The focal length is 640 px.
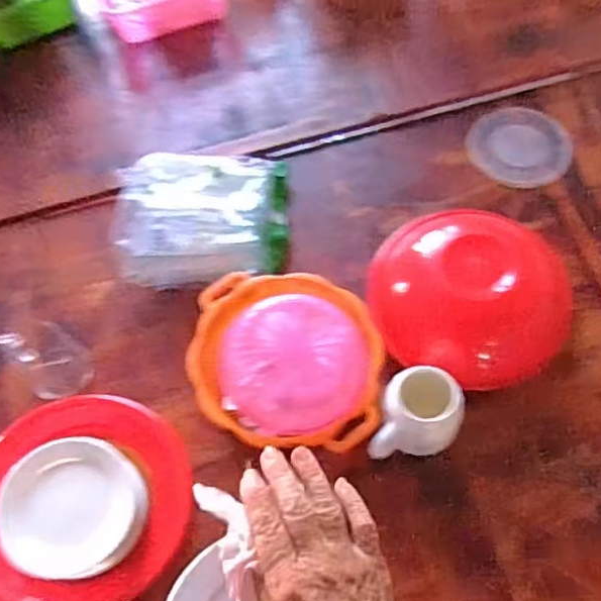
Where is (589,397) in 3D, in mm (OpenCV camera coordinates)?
(364, 123, 777)

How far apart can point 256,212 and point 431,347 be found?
305mm

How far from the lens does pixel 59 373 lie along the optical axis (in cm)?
84.9

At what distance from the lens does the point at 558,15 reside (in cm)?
104.2

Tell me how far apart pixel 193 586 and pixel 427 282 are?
50.2 centimetres

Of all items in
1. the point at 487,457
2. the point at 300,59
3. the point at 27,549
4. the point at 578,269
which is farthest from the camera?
the point at 300,59

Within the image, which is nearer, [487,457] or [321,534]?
[321,534]

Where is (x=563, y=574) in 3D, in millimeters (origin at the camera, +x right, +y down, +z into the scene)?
(296, 308, 668)

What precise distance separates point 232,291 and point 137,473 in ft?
0.794

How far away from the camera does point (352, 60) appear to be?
108.5 centimetres

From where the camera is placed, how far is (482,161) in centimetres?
97.2

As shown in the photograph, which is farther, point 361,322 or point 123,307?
point 123,307

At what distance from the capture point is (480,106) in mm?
982

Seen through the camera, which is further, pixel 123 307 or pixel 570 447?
pixel 123 307

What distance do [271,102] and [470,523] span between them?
68.4cm

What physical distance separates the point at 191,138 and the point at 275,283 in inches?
13.42

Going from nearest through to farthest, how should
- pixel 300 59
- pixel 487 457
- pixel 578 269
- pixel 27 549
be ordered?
pixel 27 549, pixel 487 457, pixel 578 269, pixel 300 59

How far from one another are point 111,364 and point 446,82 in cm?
65.0

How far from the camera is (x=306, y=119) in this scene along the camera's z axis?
1.012 m

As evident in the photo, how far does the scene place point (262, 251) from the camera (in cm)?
85.6

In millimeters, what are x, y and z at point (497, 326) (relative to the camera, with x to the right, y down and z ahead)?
(242, 34, 772)

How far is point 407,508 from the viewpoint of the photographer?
2.344 ft

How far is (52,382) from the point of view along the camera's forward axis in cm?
84.3
